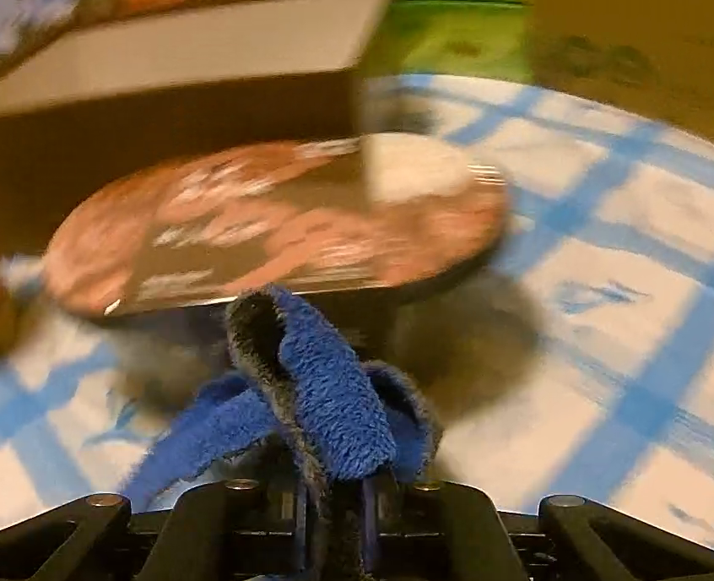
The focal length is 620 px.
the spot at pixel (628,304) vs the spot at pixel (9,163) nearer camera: The spot at pixel (628,304).
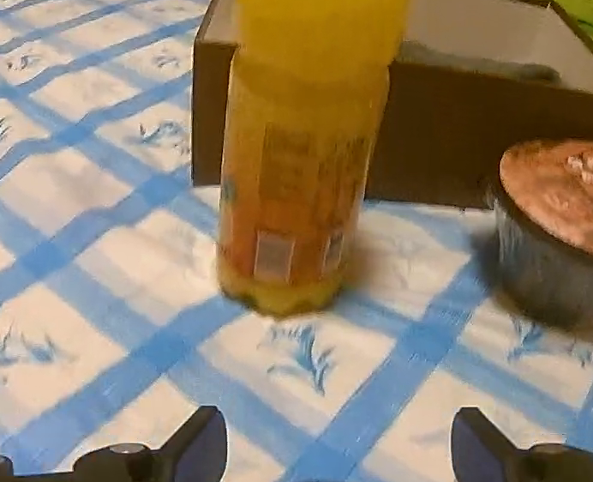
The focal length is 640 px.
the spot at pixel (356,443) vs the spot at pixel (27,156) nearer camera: The spot at pixel (356,443).
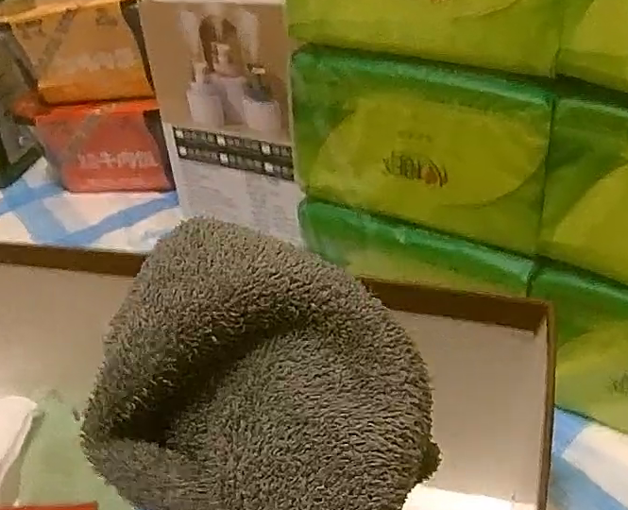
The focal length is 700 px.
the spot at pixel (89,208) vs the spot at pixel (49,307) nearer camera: The spot at pixel (49,307).
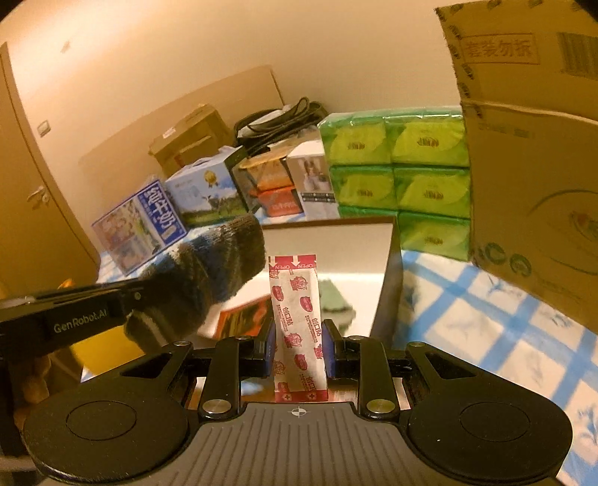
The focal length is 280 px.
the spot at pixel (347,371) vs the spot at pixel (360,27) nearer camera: The spot at pixel (347,371).
